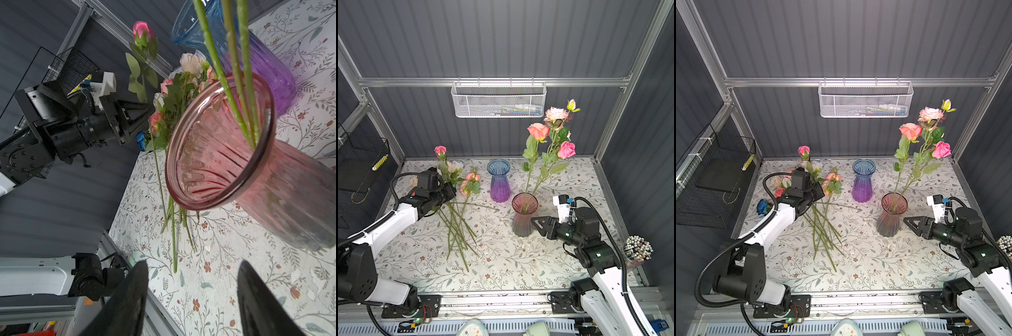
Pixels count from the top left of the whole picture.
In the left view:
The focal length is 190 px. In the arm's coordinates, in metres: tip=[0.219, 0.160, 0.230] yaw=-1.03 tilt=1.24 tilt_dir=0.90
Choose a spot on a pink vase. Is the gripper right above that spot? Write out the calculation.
Pink vase: at (297, 200)
Spot straight below the gripper: (324, 290)
Offset right in the picture ≈ 0.034 m (measured in the arm's xy plane; from this camera angle, the point appears left of the landing spot)
Offset up in the picture ≈ 0.055 m
Picture right, in the arm's axes = (cos(yaw), sin(yaw)) = (cos(-1.03), sin(-1.03)) = (0.515, -0.857)
Picture up, in the arm's axes = (-sin(yaw), cos(yaw)) = (0.857, 0.515)
Move = offset right · picture right + offset up · picture up = 0.034 · (0.515, -0.857) + 0.055 · (0.857, 0.515) = (0.065, -0.001) m
Goal = tip + move = (0.219, 0.160) + (0.065, -0.001) = (0.284, 0.159) m
Length of the move = √(0.065² + (-0.001)²) = 0.065 m
Lined up (within 0.02 m)? 0.065 ≥ 0.02, so no
